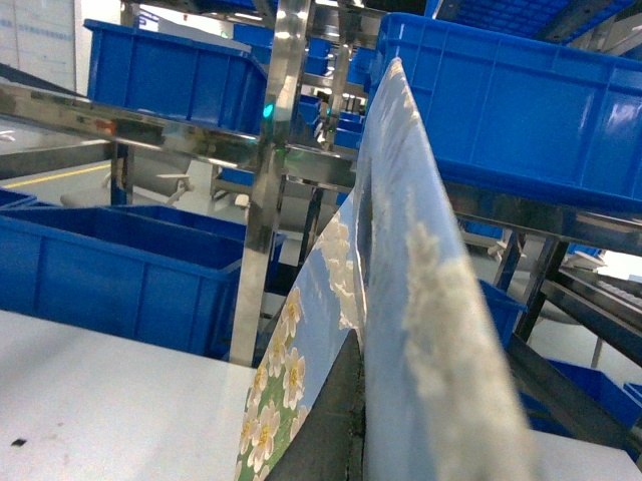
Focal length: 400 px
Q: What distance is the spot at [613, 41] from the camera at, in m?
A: 0.875 metres
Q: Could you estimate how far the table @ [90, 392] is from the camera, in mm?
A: 535 millimetres
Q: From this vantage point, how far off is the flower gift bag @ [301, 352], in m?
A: 0.132 metres
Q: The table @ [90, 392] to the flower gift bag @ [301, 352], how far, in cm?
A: 52.5 centimetres
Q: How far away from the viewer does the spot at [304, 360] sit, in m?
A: 0.129 metres
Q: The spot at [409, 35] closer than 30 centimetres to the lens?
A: no
